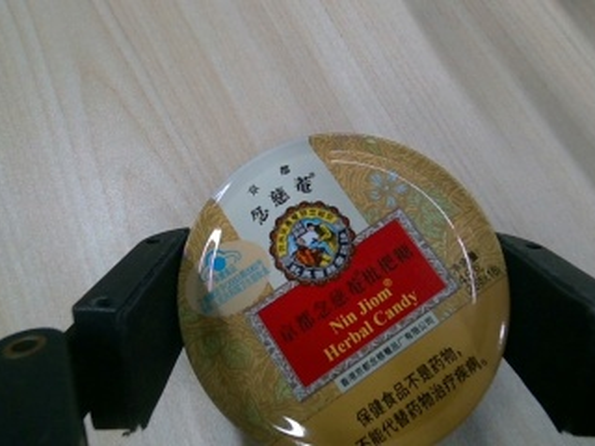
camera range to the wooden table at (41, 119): 12.1 centimeters
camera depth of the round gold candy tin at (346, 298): 7.0 centimeters
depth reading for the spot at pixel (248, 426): 6.7 centimeters
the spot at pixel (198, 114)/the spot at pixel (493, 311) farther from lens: The spot at pixel (198, 114)
